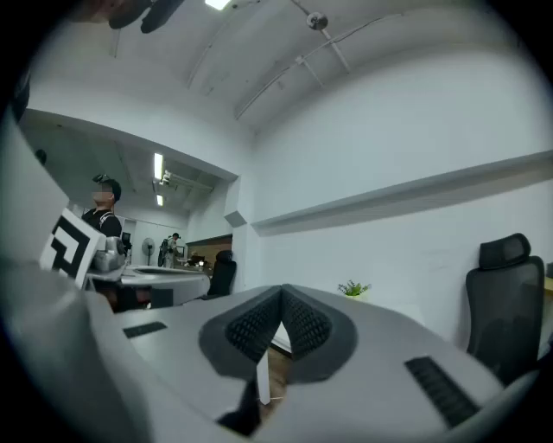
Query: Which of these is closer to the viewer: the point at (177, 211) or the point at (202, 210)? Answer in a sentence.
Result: From the camera's viewpoint, the closer of the point at (177, 211) and the point at (202, 210) is the point at (202, 210).
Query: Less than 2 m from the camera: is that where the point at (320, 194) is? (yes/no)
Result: yes
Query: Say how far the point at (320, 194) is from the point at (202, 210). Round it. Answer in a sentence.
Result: The distance of the point at (320, 194) from the point at (202, 210) is about 3.9 m.
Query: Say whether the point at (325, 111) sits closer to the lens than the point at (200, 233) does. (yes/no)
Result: yes
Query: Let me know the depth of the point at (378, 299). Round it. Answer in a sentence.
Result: In this image, the depth of the point at (378, 299) is roughly 0.7 m.
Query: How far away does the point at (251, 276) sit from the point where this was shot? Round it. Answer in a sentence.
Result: From the lens, the point at (251, 276) is about 1.4 m away.
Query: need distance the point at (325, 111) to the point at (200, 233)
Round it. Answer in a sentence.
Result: In the real scene, the point at (325, 111) and the point at (200, 233) are separated by 4.0 m, point to point.
